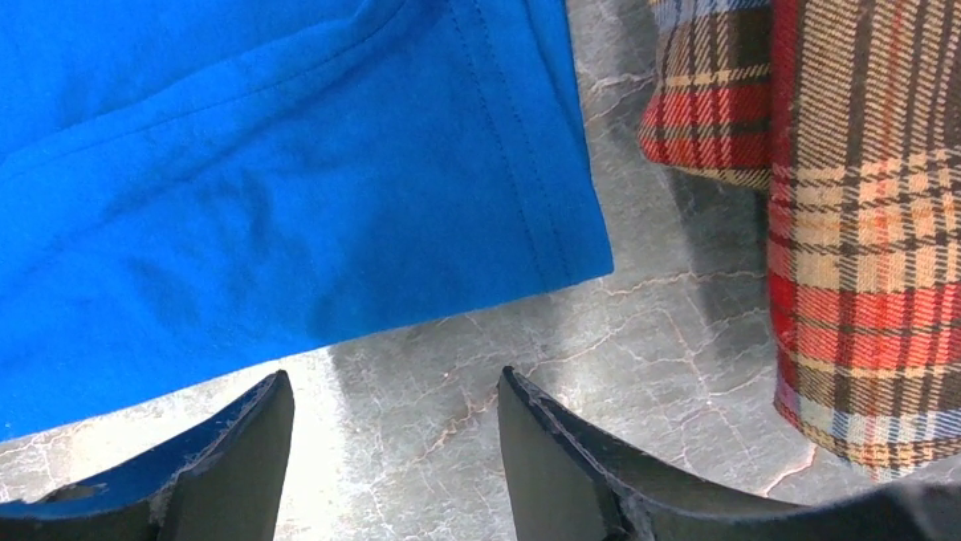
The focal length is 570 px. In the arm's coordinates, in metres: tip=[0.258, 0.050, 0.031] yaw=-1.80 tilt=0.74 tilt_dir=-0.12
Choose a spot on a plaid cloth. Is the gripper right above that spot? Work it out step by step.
Plaid cloth: pixel (868, 53)
Going straight down, the gripper lands at: (403, 363)
Gap right in the picture ≈ 0.084 m
Gap up in the picture ≈ 0.069 m
Picture right, in the arm's axes = (cos(yaw), sin(yaw)) = (cos(-1.80), sin(-1.80)) = (-0.227, -0.974)
Picture up, in the arm's axes = (-sin(yaw), cos(yaw)) = (0.974, -0.227)
Move = gap right × picture right + gap up × picture up = 0.084 × (-0.227, -0.974) + 0.069 × (0.974, -0.227) = (0.048, -0.097) m
Target = tip + move = (0.258, 0.050) + (0.048, -0.097) = (0.306, -0.047) m
Distance to move = √(0.048² + (-0.097)²) = 0.108 m
Lined up (within 0.02 m)? 0.108 ≥ 0.02, so no
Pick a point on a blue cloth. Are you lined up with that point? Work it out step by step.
Blue cloth: pixel (174, 191)
Going straight down, the gripper lands at: (403, 363)
Gap right in the picture ≈ -0.068 m
Gap up in the picture ≈ 0.052 m
Picture right, in the arm's axes = (cos(yaw), sin(yaw)) = (cos(-1.80), sin(-1.80)) = (-0.227, -0.974)
Picture up, in the arm's axes = (-sin(yaw), cos(yaw)) = (0.974, -0.227)
Move = gap right × picture right + gap up × picture up = -0.068 × (-0.227, -0.974) + 0.052 × (0.974, -0.227) = (0.066, 0.054) m
Target = tip + move = (0.258, 0.050) + (0.066, 0.054) = (0.324, 0.104) m
Distance to move = √(0.066² + 0.054²) = 0.085 m
Lined up (within 0.02 m)? 0.085 ≥ 0.02, so no
